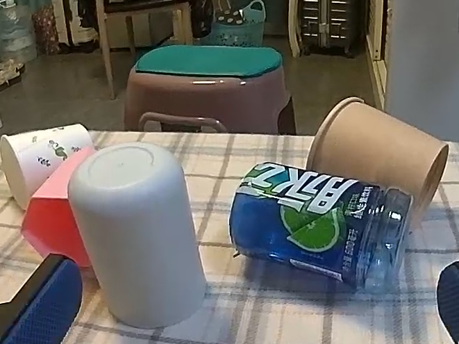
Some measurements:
- How wide is the bottle at (344,228), so I know how far to open the claw, in meters? Leave out the unit.
= 0.062
- For this image, determine the depth of the brown paper cup at (360,141). Measure in meters. Leave out the unit.
= 0.310
- wondering how long the bottle at (344,228) is
Measure in meters. Leave out the unit.
= 0.111
